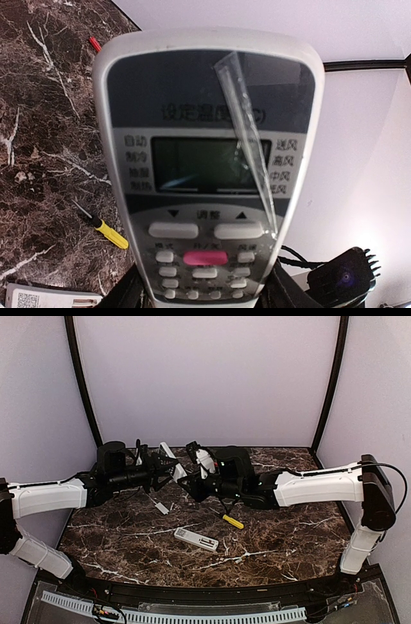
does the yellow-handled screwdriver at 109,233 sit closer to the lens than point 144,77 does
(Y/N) N
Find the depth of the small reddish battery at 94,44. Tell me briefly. It's about 32.2 cm away.
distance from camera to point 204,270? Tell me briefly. It's about 6.9 cm away.
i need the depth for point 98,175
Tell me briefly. It's about 33.1 cm away.
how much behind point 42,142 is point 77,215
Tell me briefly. Roughly 4.2 cm.
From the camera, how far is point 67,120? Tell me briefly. 27.7 cm.
